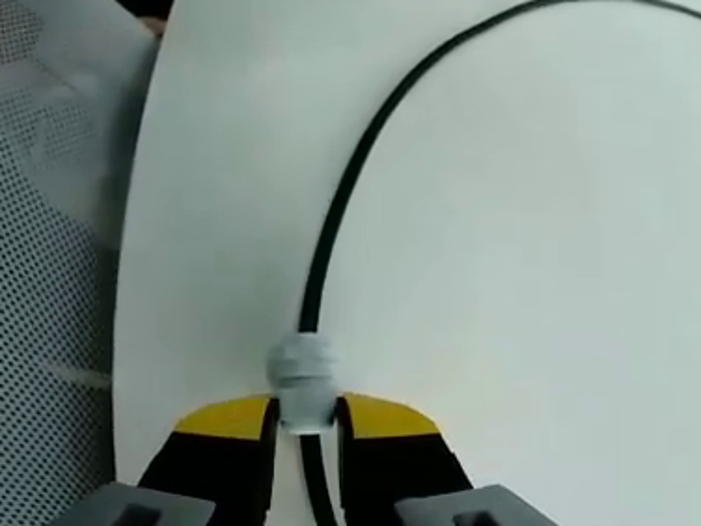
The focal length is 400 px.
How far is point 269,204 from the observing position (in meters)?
0.162

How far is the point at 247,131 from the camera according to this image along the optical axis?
0.586 ft

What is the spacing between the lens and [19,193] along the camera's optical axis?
144 millimetres

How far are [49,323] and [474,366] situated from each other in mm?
186

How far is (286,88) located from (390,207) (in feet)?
0.293

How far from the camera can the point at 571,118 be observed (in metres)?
0.172

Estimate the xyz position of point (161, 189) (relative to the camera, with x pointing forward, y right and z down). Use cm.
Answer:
(16.8, -8.9, -3.3)

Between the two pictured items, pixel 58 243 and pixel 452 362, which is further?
pixel 58 243

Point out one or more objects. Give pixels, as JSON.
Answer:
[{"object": "small white cable gland", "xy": [308, 373]}]

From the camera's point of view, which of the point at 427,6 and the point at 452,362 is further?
the point at 427,6

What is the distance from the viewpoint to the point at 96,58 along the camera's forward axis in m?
0.187

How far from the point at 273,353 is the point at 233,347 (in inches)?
0.96

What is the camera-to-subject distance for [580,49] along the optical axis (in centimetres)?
19.4

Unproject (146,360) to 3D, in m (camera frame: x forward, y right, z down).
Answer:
(0.137, -0.078, 0.041)

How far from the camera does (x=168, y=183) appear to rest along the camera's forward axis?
16.9 cm

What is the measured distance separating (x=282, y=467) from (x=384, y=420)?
0.050 metres

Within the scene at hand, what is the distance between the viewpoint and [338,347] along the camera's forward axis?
0.450ft

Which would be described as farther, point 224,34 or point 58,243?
point 224,34
